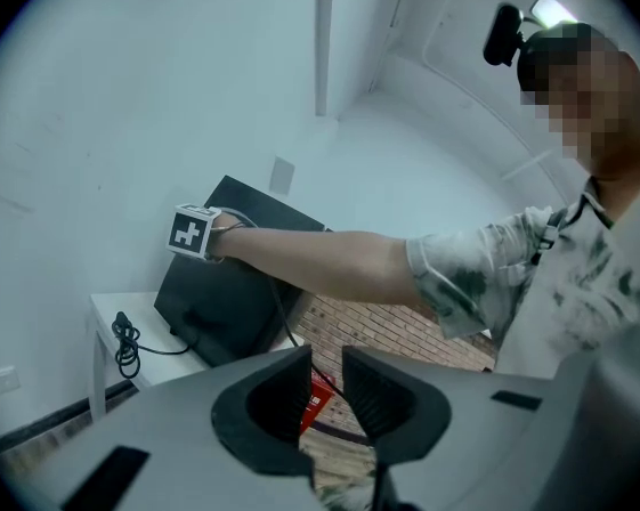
**Looking at this photo, what's the depth of the fridge at <233, 285>?**
0.394 m

**What's the distance from my viewpoint to pixel <265, 135>?**
0.805 m

**What distance separates pixel <355, 199> from the camera?**
1.185 m

**Work out how far pixel <192, 157> is from the camera's viewpoint.**
0.515 m

**pixel <305, 156> or pixel <177, 200> nearer to camera**
pixel <177, 200>

**Distance of pixel <346, 283> relative to pixel <305, 156>?**
1.127 m

**So how far away from us is pixel <346, 283> in this picture?**
0.221 m

**Kindly provide the distance between the fridge at <233, 285> and pixel <177, 200>.**
0.468 m

